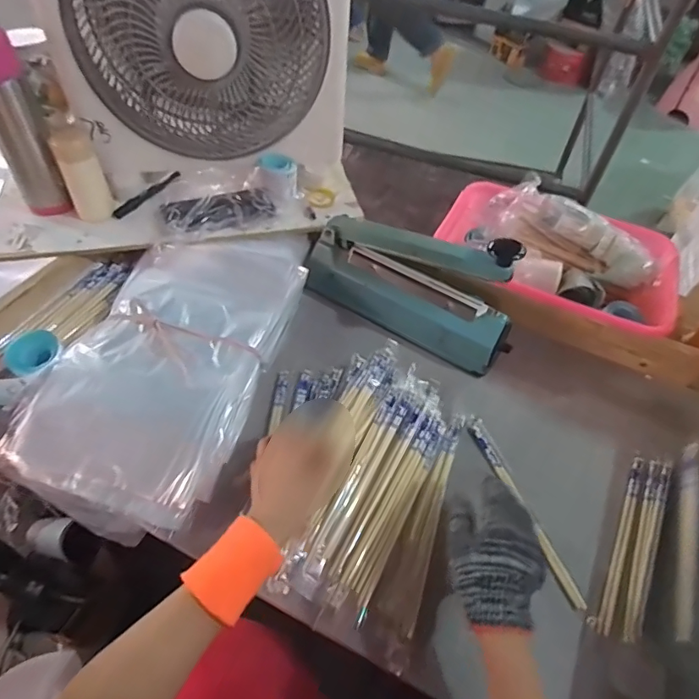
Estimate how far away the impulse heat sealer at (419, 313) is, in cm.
67.5
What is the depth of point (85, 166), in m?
0.670
